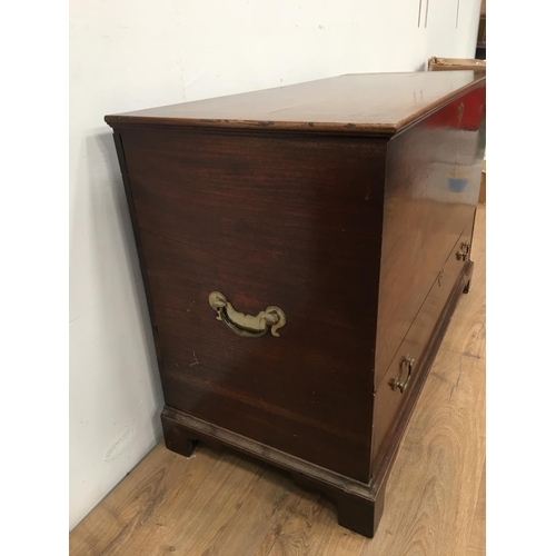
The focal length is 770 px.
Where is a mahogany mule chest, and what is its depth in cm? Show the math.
Location: (306, 265)
Endpoints: (276, 465), (333, 78)
Span in the image = sqrt((333 - 276)^2 + (465 - 78)^2) = 391 px
Real span: about 75.0 cm
Depth = focal length * real span / span in the image = 770 * 75.0 / 391 = 147.7 cm
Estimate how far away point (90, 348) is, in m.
1.568
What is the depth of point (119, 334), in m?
1.639
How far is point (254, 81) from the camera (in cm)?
192.6
